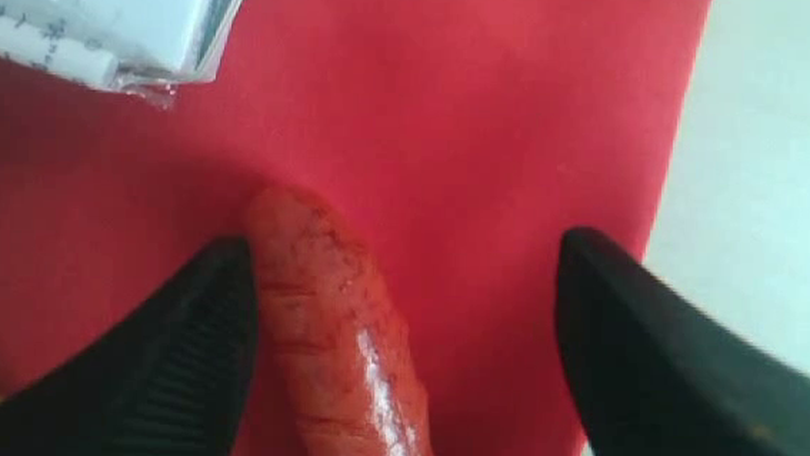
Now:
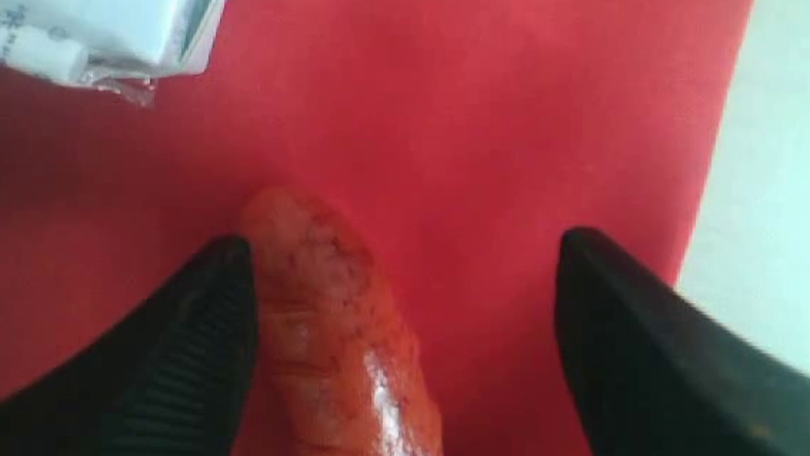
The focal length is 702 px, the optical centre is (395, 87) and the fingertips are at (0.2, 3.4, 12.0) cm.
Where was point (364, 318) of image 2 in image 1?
[358, 301]
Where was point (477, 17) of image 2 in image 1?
[461, 33]
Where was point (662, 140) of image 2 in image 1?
[625, 144]
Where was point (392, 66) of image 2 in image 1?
[384, 75]
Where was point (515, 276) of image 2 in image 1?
[495, 267]
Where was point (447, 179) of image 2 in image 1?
[435, 178]
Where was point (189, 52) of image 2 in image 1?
[204, 61]
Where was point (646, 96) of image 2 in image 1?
[611, 105]
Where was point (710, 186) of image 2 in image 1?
[668, 185]
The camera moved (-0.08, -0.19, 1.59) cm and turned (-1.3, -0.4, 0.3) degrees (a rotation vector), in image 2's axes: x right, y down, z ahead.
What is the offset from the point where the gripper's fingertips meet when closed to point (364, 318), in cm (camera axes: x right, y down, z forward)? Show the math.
In image 1: (358, 301)
Lens distortion: small
Corrected for the turn = (358, 301) rotated by (1.3, 0.4, -0.3) degrees = (364, 284)
Shift in y = 284 - 318 = -34 px
Pixels from centre = 284 - 87 = 197 px
Depth = (focal length * move down - pixels from centre * move ahead) / shift = (702 * (-0.19) - 197 * 1.59) / (-34) = (-133.38 - 313.23) / (-34) = -446.61 / (-34) = 13.1 cm
Right of the camera = (x - centre x) * depth / focal length = (364 - 395) * 13.1 / 702 = -0.6 cm
Down from the camera = (y - centre y) * depth / focal length = (318 - 87) * 13.1 / 702 = 4.3 cm
Offset = (right, down, depth) - fingertips = (-0.6, 4.3, 13.1) - (0.2, 3.4, 12.0) = (-0.8, 0.9, 1.1) cm
Between the fingers? maybe
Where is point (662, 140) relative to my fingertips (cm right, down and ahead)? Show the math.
In image 1: (625, 144)
Lens distortion: small
Corrected for the turn = (625, 144) rotated by (1.3, 0.4, -0.3) degrees = (630, 127)
Shift in x = 630 - 662 = -32 px
Pixels from centre = 630 - 395 = 235 px
Depth = (focal length * move right - pixels from centre * move ahead) / shift = (702 * (-0.08) - 235 * 1.59) / (-32) = (-56.16 - 373.65) / (-32) = -429.81 / (-32) = 13.4 cm
Right of the camera = (x - centre x) * depth / focal length = (662 - 395) * 13.4 / 702 = 5.1 cm
Down from the camera = (y - centre y) * depth / focal length = (140 - 87) * 13.4 / 702 = 1.0 cm
Offset = (right, down, depth) - fingertips = (5.1, 1.0, 13.4) - (0.2, 3.4, 12.0) = (4.9, -2.4, 1.4) cm
Between the fingers? no
